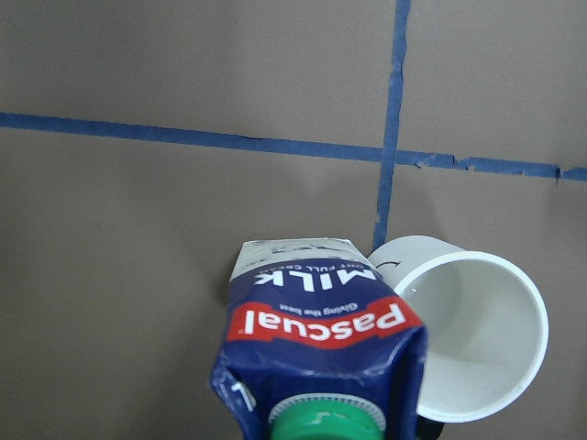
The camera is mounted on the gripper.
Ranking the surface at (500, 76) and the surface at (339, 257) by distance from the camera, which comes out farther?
surface at (500, 76)
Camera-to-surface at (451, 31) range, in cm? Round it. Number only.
29
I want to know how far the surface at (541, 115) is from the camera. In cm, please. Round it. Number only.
30
